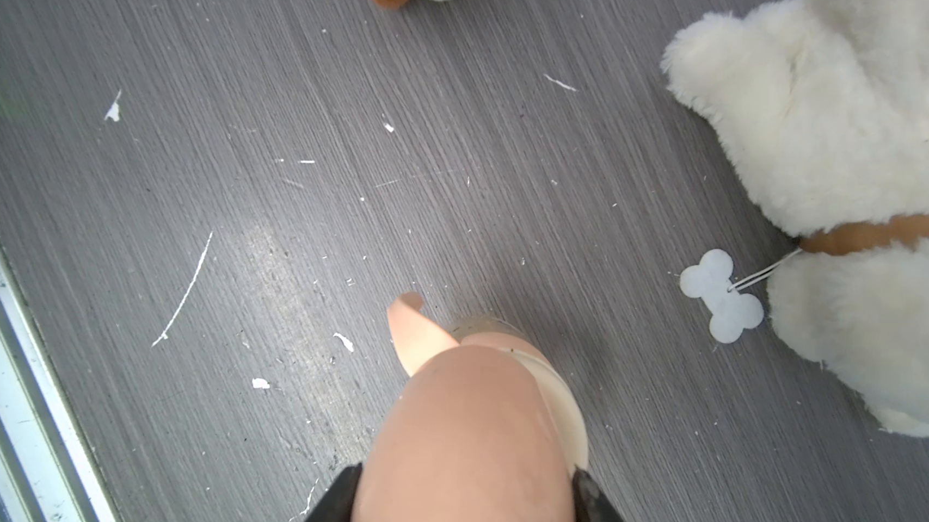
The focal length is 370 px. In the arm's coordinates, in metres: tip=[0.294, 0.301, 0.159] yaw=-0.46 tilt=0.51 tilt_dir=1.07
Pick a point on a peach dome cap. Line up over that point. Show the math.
Peach dome cap: at (460, 429)
Where the gripper would land: (480, 486)
Offset right in the image ≈ -0.005 m
Offset up in the image ≈ 0.019 m
Image right, in the arm's axes = (cos(yaw), sin(yaw)) = (cos(-0.46), sin(-0.46)) = (0.896, -0.444)
Image up, in the arm's axes = (-sin(yaw), cos(yaw)) = (0.444, 0.896)
Move = offset right × image right + offset up × image up = -0.005 × (0.896, -0.444) + 0.019 × (0.444, 0.896) = (0.004, 0.019) m
Goal = tip + move = (0.294, 0.301) + (0.004, 0.019) = (0.298, 0.320) m
Distance to move = √(0.004² + 0.019²) = 0.019 m
Already lined up (within 0.02 m)? 0.019 < 0.02, so yes
